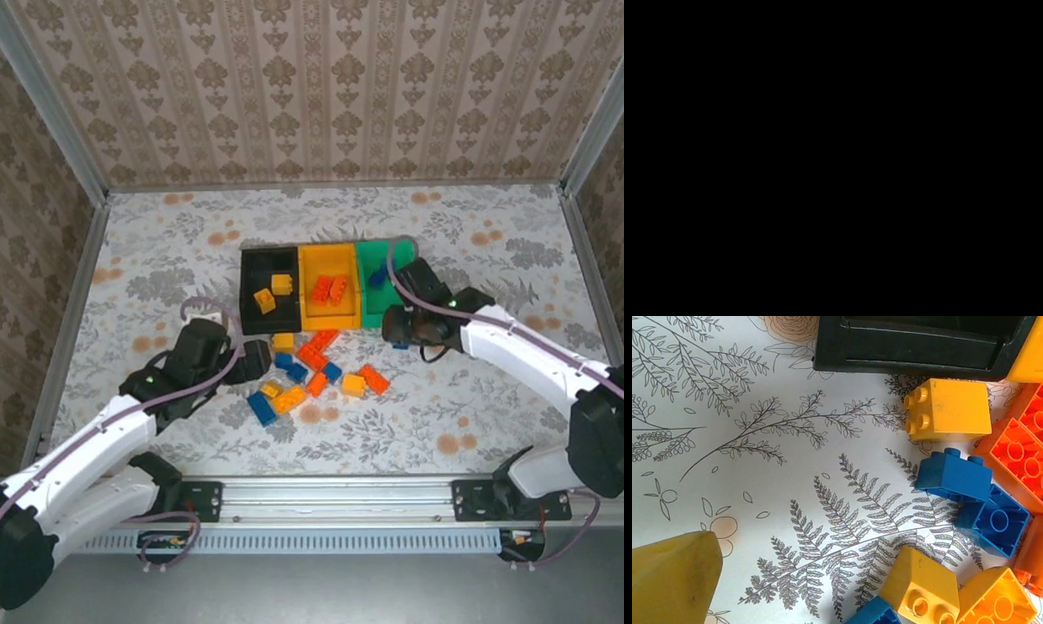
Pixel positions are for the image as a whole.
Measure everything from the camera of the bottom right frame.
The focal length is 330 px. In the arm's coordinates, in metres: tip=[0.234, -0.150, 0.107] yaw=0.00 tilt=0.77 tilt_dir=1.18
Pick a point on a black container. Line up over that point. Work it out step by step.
Black container: at (916, 348)
Going straight down, the gripper lands at: (821, 527)
Gap right in the image ~ 0.039 m
Gap up in the image ~ 0.092 m
Image right, in the arm's axes = (cos(yaw), sin(yaw)) = (cos(0.00), sin(0.00)) = (1.000, 0.000)
Image up, in the arm's axes = (-sin(yaw), cos(yaw)) = (0.000, 1.000)
Move = gap right * image right + gap up * image up = 0.039 * (1.000, 0.000) + 0.092 * (0.000, 1.000) = (0.039, 0.092) m
Target = tip + move = (0.234, -0.150) + (0.039, 0.092) = (0.273, -0.058) m
Length of the move = sqrt(0.039**2 + 0.092**2) = 0.100 m
Lined up already (within 0.02 m)? 0.100 >= 0.02, so no
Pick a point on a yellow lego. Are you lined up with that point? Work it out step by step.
Yellow lego: at (947, 409)
Going straight down, the gripper lands at: (821, 527)
Gap right in the image ~ 0.063 m
Gap up in the image ~ 0.064 m
Image right, in the arm's axes = (cos(yaw), sin(yaw)) = (cos(0.00), sin(0.00)) = (1.000, 0.000)
Image up, in the arm's axes = (-sin(yaw), cos(yaw)) = (0.000, 1.000)
Move = gap right * image right + gap up * image up = 0.063 * (1.000, 0.000) + 0.064 * (0.000, 1.000) = (0.063, 0.064) m
Target = tip + move = (0.234, -0.150) + (0.063, 0.064) = (0.297, -0.086) m
Length of the move = sqrt(0.063**2 + 0.064**2) = 0.090 m
Lined up (within 0.02 m)? 0.090 >= 0.02, so no
